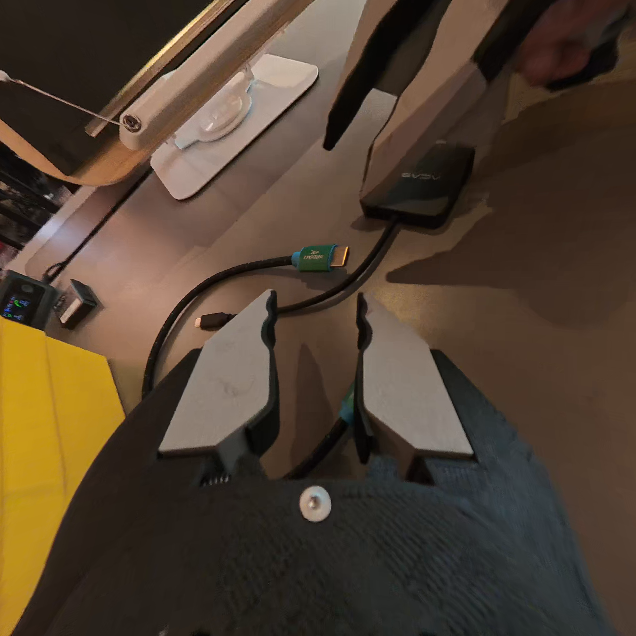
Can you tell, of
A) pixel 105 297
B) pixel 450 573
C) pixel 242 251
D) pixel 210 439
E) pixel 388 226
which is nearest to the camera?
pixel 450 573

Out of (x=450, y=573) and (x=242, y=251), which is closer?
(x=450, y=573)

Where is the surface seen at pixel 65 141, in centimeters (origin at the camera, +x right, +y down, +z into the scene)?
(-19.0, -13.3, 20.1)

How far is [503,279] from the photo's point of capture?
0.147 m

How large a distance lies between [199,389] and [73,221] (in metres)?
0.513

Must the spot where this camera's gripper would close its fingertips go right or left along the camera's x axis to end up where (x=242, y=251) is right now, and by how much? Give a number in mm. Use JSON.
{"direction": "left", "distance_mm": 67}

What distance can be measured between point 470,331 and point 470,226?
0.070 meters

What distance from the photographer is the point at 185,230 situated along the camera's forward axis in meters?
0.287

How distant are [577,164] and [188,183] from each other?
35.4cm

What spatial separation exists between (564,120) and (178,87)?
26.7 cm

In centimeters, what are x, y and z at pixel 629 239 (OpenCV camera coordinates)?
(15.5, -3.9, 13.2)

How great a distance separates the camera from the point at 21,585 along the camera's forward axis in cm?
9.9

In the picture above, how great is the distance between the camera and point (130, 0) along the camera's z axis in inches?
7.45

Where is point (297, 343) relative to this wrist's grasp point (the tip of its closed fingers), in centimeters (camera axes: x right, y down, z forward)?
(-1.3, 3.2, 2.8)

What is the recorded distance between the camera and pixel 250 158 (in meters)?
0.294

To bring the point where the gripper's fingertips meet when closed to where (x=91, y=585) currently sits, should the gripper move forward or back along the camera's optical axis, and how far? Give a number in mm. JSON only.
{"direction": "back", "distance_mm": 112}

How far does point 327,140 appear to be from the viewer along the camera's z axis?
0.542 ft

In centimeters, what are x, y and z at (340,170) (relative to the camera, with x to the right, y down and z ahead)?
(1.9, -12.9, 23.3)

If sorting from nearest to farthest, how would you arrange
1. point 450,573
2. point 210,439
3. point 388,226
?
point 450,573, point 210,439, point 388,226

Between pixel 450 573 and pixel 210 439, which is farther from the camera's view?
pixel 210 439

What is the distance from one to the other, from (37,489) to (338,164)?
286 mm

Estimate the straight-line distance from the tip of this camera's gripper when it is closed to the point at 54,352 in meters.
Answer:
0.207

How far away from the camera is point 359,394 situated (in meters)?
0.076

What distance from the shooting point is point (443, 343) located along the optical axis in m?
0.146

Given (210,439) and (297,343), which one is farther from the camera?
(297,343)

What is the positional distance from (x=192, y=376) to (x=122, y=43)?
0.266 metres

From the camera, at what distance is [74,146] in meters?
0.204
